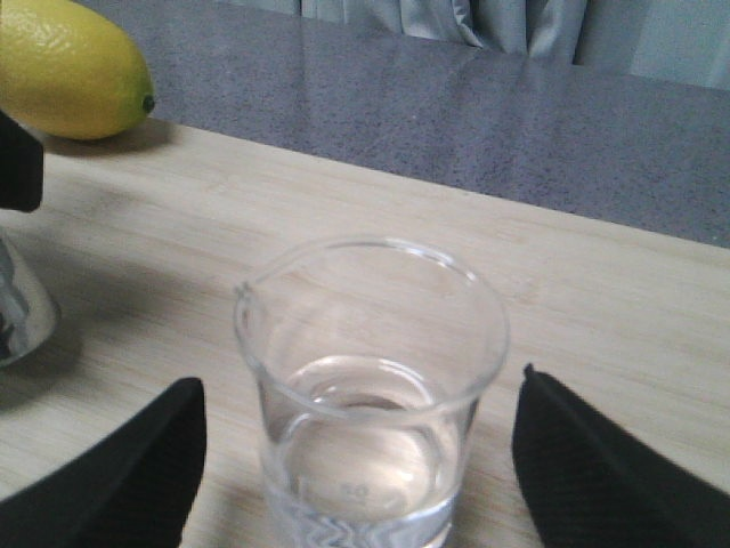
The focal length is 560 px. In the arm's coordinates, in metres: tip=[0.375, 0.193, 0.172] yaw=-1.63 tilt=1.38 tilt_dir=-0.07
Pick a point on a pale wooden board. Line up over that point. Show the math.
Pale wooden board: pixel (157, 216)
Spot straight below the gripper: (370, 496)
Error right in the picture ~ -0.083 m
Error up in the picture ~ 0.121 m
Picture right, in the arm's axes = (cos(yaw), sin(yaw)) = (cos(-1.63), sin(-1.63)) = (-0.059, -0.998)
Picture up, in the arm's axes = (-sin(yaw), cos(yaw)) = (0.998, -0.059)
Move = error right * picture right + error up * picture up = -0.083 * (-0.059, -0.998) + 0.121 * (0.998, -0.059) = (0.126, 0.076) m
New position = tip + move = (0.375, 0.193) + (0.126, 0.076) = (0.501, 0.269) m
Length of the move = sqrt(0.126**2 + 0.076**2) = 0.147 m
Lined up before the move (within 0.02 m)? 0.147 >= 0.02, so no
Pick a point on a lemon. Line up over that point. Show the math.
Lemon: pixel (74, 74)
Spot straight below the gripper: (370, 496)
Error right in the picture ~ -0.125 m
Error up in the picture ~ 0.172 m
Picture right, in the arm's axes = (cos(yaw), sin(yaw)) = (cos(-1.63), sin(-1.63)) = (-0.059, -0.998)
Picture up, in the arm's axes = (-sin(yaw), cos(yaw)) = (0.998, -0.059)
Move = error right * picture right + error up * picture up = -0.125 * (-0.059, -0.998) + 0.172 * (0.998, -0.059) = (0.179, 0.115) m
New position = tip + move = (0.375, 0.193) + (0.179, 0.115) = (0.554, 0.308) m
Length of the move = sqrt(0.179**2 + 0.115**2) = 0.213 m
Lined up before the move (within 0.02 m)? 0.213 >= 0.02, so no
